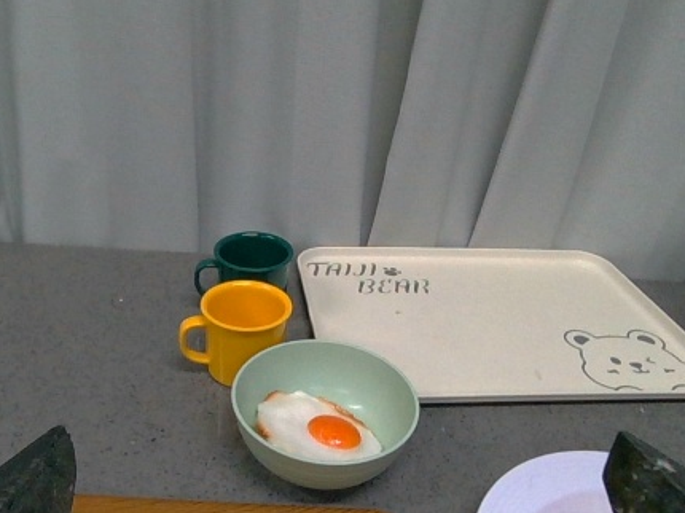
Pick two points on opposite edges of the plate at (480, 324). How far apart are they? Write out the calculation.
Real size ≈ 38.2 cm
Opposite edges: (313, 325), (677, 325)
Size in pixels = 677 − 313 = 364 px
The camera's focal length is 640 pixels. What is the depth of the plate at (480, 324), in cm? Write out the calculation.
Depth = focal length × real size ÷ size in pixels = 640 × 38.2 ÷ 364 = 67.2 cm
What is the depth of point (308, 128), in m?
0.664
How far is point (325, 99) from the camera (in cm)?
64.6
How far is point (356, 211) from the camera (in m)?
0.719
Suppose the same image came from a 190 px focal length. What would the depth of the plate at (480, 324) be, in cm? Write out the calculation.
Depth = focal length × real size ÷ size in pixels = 190 × 38.2 ÷ 364 = 19.9 cm
